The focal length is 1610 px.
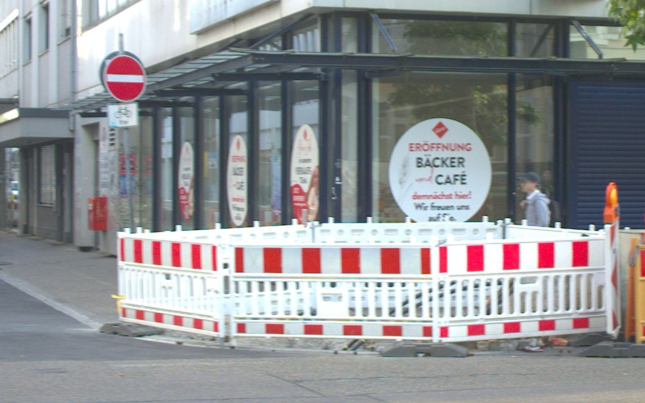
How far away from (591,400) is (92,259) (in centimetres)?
2299

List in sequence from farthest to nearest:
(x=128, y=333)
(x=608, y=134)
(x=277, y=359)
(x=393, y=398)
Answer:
(x=608, y=134) > (x=128, y=333) > (x=277, y=359) > (x=393, y=398)

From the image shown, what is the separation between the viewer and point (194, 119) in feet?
97.0

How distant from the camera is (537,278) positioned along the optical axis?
1555 cm

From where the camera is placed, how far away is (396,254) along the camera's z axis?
606 inches

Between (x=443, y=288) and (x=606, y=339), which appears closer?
(x=606, y=339)

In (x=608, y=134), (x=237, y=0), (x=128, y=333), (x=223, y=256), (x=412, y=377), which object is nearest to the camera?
(x=412, y=377)

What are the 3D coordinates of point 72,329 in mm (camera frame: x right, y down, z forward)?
(-2801, 1420, 18084)

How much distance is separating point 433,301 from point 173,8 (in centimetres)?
1236

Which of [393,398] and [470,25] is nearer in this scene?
[393,398]

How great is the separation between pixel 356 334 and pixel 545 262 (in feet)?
6.40

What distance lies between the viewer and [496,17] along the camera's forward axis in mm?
20686

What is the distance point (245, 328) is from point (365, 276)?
2677 millimetres

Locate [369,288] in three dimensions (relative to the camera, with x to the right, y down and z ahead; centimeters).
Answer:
(53, 97, 1813)

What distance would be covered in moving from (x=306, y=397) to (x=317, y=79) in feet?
30.2

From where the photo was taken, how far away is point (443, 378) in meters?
13.1

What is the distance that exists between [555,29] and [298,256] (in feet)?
24.4

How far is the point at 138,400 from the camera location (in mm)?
11605

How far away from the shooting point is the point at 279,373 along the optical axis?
13.6 m

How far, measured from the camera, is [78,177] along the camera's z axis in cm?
4281

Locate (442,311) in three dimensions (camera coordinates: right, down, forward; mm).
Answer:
(1401, 1281, 18866)

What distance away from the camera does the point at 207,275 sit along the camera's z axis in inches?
644
